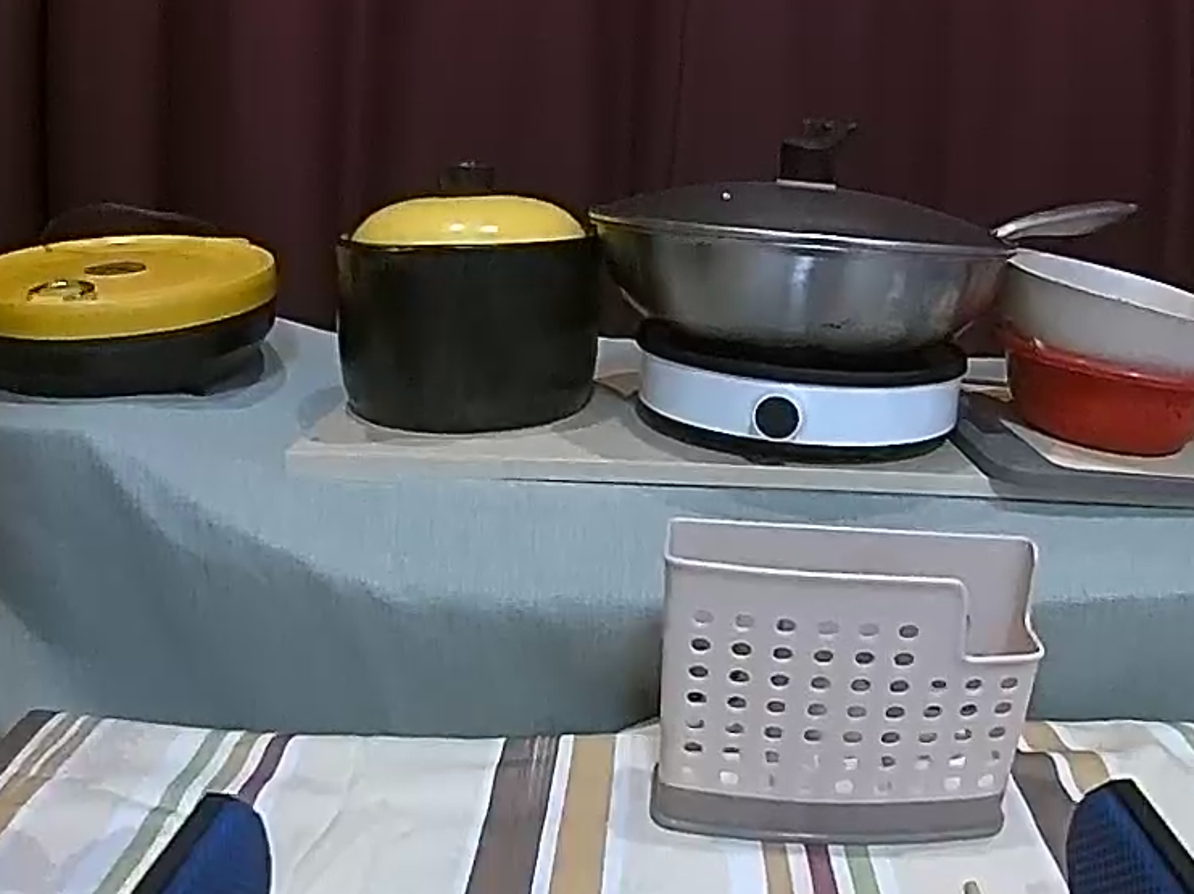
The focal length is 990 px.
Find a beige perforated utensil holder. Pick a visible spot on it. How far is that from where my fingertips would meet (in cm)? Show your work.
Where the fingertips would meet: at (664, 782), depth ~ 13.1 cm
Beige perforated utensil holder: at (843, 704), depth ~ 45.3 cm
Ahead = object depth - fingertip depth = 45.3 - 13.1 = 32.2 cm
Right of the fingertips ~ 8.4 cm
Down from the fingertips ~ 5.0 cm
Total distance = sqrt(ahead**2 + right**2 + down**2) = sqrt(32.2**2 + 8.4**2 + 5.0**2) = 33.7 cm
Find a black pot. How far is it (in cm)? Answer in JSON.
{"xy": [469, 322], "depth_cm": 70.1}
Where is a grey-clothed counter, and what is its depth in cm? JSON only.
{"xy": [171, 540], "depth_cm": 61.2}
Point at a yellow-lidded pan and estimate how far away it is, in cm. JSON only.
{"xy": [115, 298], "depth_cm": 65.4}
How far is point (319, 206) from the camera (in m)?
1.04
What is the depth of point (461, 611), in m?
0.61
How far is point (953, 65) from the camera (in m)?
0.99
